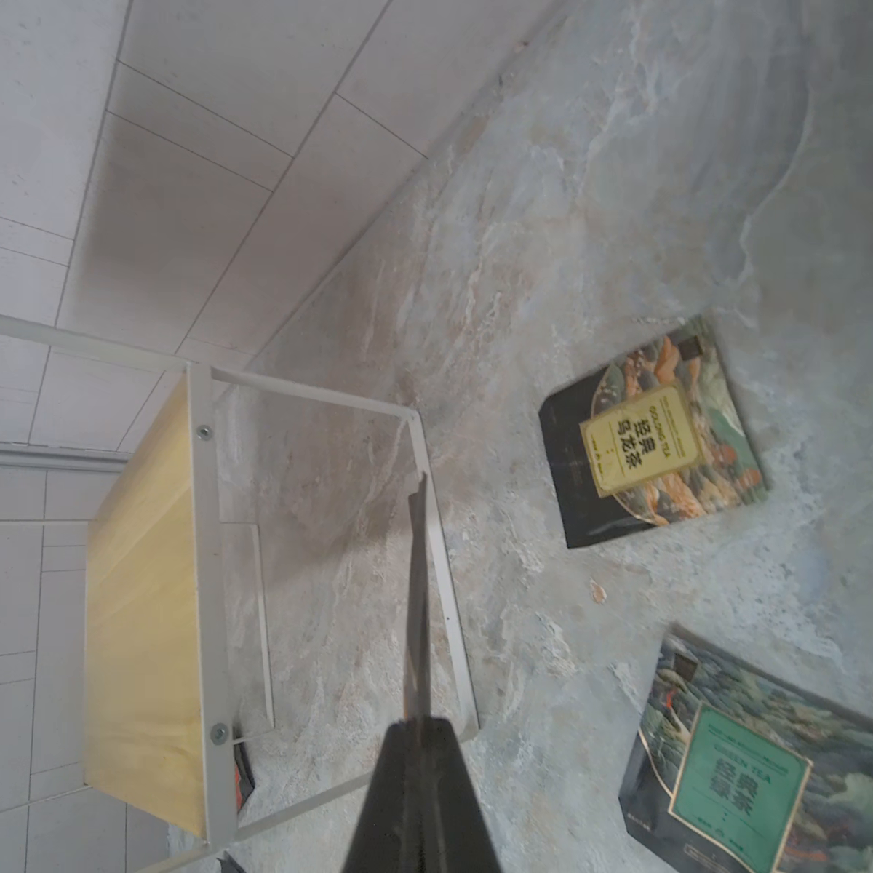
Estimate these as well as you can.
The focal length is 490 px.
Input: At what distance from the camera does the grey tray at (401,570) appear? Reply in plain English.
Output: No grey tray in view, so I can't say.
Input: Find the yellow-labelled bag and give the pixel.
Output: (654,439)
